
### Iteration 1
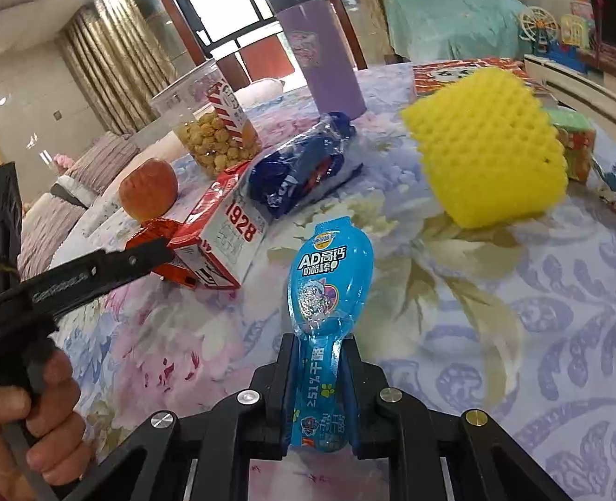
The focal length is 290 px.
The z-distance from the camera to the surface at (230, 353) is 5.9 inches.
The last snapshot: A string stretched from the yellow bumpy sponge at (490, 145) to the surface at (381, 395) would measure 4.7 inches.

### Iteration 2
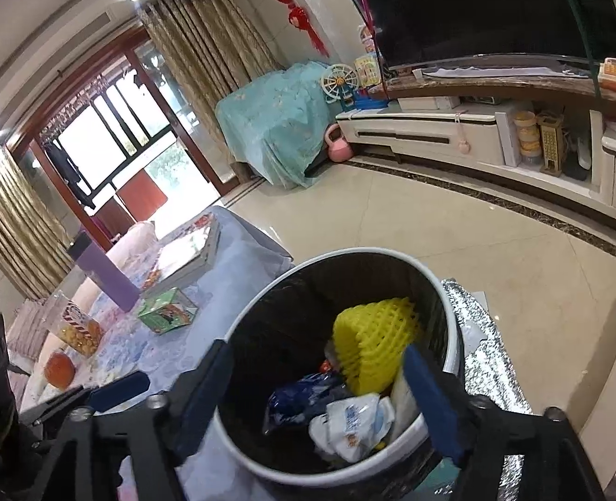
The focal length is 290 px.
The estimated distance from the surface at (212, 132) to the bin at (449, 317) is 101.3 inches.
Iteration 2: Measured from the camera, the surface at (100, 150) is 116.6 inches away.
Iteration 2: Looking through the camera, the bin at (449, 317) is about 6.1 inches away.
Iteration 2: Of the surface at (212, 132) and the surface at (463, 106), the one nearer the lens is the surface at (463, 106).
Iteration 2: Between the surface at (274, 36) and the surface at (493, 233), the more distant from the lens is the surface at (274, 36).
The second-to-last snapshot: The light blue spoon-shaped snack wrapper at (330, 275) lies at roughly 4.0 inches from the camera.
